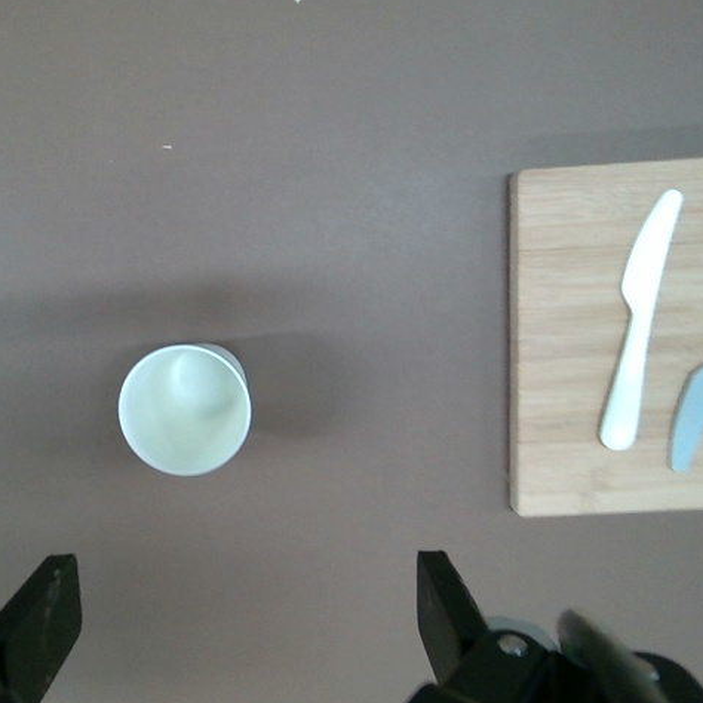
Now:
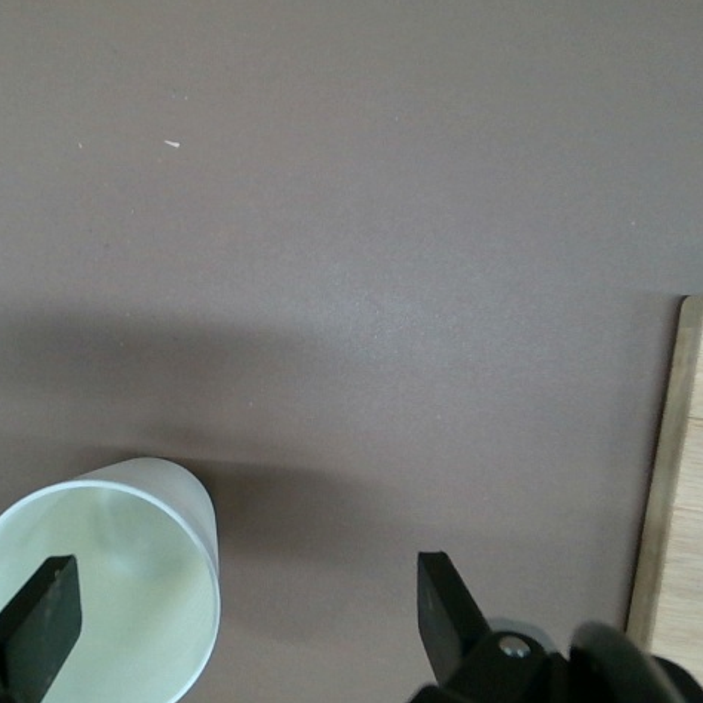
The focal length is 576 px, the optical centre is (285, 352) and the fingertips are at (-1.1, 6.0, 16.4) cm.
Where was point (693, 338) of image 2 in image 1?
[515, 201]
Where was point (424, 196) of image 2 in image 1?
[332, 145]
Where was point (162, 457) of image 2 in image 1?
[205, 341]
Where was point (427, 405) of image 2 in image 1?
[360, 278]
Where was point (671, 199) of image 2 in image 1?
[491, 111]
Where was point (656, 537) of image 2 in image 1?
[514, 329]
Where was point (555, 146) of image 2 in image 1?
[411, 92]
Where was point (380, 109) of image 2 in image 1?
[293, 94]
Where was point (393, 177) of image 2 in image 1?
[310, 137]
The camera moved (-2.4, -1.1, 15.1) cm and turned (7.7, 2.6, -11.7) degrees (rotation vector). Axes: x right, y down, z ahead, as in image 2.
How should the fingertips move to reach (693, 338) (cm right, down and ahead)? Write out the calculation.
In image 1: (515, 201)
Lens distortion: small
With the camera's turn undone = (515, 201) rotated by (-7.7, -2.6, 11.7) degrees = (498, 328)
Disparity in x = 498 - 693 = -195 px
Pixels from centre = 498 - 285 = 213 px
Depth = (focal length × move right - pixels from centre × move ahead) / disparity = (576 × (-2.4) - 213 × 15.1) / (-195) = (-1382.4 - 3216.3) / (-195) = -4598.7 / (-195) = 23.6 cm
Right of the camera ≈ 16.9 cm
Down from the camera ≈ -0.6 cm
From the fingertips = (right, down, depth) - fingertips = (16.9, -0.6, 23.6) - (-1.1, 6.0, 16.4) = (18.0, -6.6, 7.2) cm
Would closing now pinch that exact spot? no
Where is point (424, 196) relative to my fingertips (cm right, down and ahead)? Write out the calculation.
In image 1: (332, 145)
Lens distortion: small
With the camera's turn undone = (332, 145) rotated by (-7.7, -2.6, 11.7) degrees = (336, 239)
Disparity in x = 336 - 424 = -88 px
Pixels from centre = 336 - 285 = 51 px
Depth = (focal length × move right - pixels from centre × move ahead) / disparity = (576 × (-2.4) - 51 × 15.1) / (-88) = (-1382.4 - 770.1) / (-88) = -2152.5 / (-88) = 24.5 cm
Right of the camera = (x - centre x) × depth / focal length = (424 - 285) × 24.5 / 576 = 5.9 cm
Down from the camera = (y - centre y) × depth / focal length = (196 - 352) × 24.5 / 576 = -6.6 cm
From the fingertips = (right, down, depth) - fingertips = (5.9, -6.6, 24.5) - (-1.1, 6.0, 16.4) = (7.0, -12.6, 8.1) cm
Would closing now pinch that exact spot? no
